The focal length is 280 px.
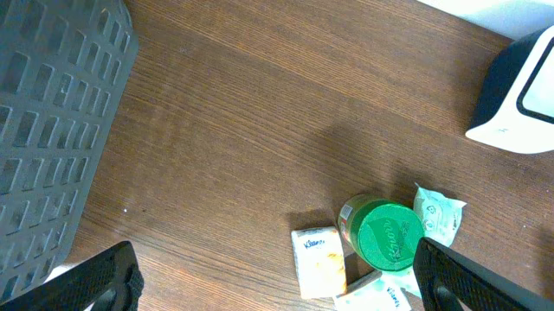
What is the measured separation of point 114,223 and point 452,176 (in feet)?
1.404

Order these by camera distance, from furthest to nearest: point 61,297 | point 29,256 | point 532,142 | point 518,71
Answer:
point 532,142 > point 518,71 > point 29,256 > point 61,297

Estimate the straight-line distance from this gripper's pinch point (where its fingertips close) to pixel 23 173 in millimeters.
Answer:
238

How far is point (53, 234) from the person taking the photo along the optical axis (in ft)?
0.955

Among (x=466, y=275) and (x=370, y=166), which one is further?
(x=370, y=166)

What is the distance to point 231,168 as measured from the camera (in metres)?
0.350

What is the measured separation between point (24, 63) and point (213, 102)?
187mm

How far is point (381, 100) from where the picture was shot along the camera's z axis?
357 mm

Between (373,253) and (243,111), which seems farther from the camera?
(243,111)

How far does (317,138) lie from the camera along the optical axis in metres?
0.354

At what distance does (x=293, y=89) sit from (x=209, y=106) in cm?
10.9

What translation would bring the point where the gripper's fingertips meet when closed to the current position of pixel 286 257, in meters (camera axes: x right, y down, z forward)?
(0.012, 0.092, 0.253)

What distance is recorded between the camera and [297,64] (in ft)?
1.170

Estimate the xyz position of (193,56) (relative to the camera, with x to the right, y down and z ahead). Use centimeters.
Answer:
(-10.7, -12.6, 35.4)

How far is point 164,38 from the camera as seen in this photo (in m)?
0.354

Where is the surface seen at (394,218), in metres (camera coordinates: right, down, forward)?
(0.112, 0.061, 0.270)

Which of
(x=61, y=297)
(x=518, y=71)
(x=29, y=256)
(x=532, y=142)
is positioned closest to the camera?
(x=61, y=297)

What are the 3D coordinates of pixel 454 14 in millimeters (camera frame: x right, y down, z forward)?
(231, -186, 363)

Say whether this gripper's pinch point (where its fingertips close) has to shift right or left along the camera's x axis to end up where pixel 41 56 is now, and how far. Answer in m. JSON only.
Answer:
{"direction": "left", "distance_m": 0.171}

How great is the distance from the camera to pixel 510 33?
35.7cm

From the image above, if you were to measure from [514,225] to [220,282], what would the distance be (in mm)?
381

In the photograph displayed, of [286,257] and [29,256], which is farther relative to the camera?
[286,257]

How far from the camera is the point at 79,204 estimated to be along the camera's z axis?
1.070 feet

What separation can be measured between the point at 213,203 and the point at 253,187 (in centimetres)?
5.3

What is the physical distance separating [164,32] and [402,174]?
1.154 feet

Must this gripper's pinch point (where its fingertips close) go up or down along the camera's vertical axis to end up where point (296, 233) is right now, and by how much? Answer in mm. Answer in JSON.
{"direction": "down", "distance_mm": 59}

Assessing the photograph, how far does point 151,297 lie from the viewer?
34.2 centimetres
